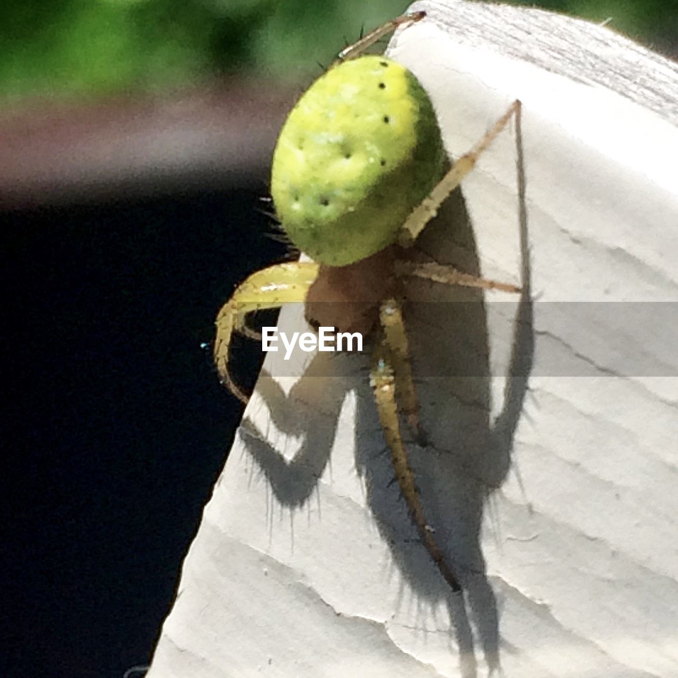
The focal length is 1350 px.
* **distance from camera to the green spider at <360, 227>:** 2.9 centimeters
* **longest side of the green spider at <360, 227>:** 1.2 centimeters
